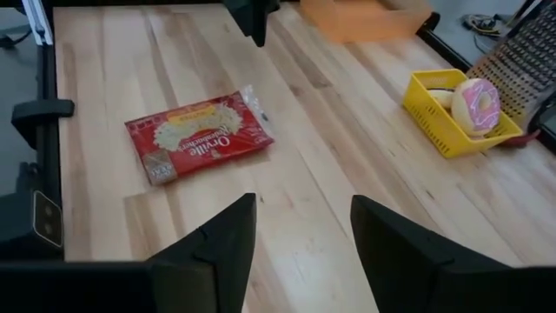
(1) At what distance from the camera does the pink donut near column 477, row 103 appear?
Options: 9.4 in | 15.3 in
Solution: 15.3 in
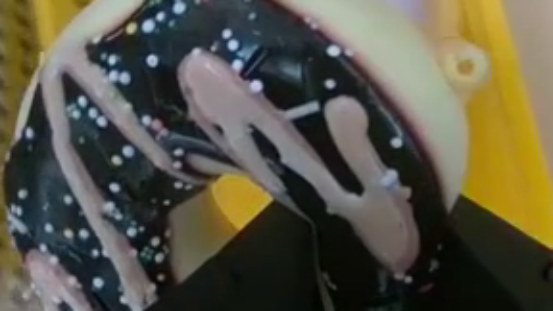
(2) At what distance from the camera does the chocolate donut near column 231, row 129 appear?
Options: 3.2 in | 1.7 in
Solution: 3.2 in
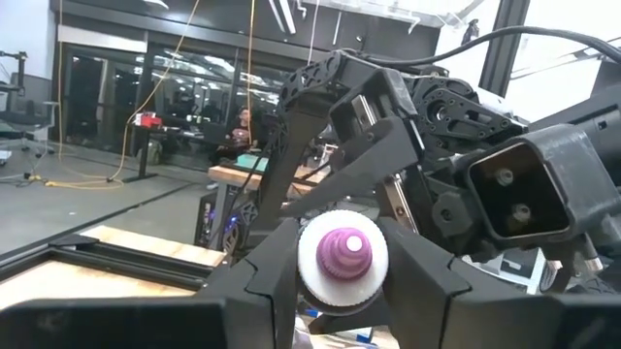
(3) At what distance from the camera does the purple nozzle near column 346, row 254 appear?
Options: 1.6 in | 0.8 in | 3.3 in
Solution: 3.3 in
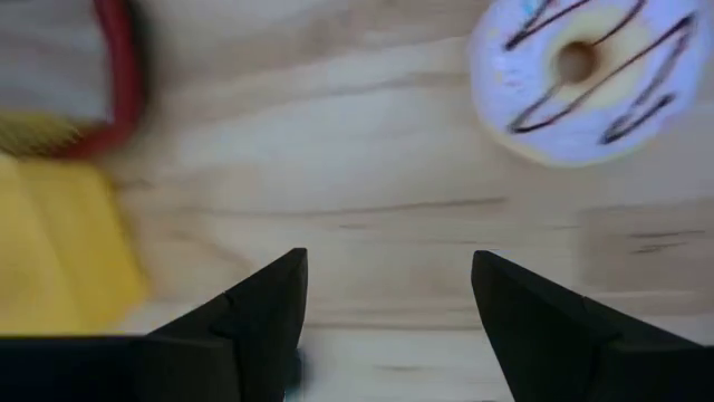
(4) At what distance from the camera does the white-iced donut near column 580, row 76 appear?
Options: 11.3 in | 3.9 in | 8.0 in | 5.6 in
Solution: 5.6 in
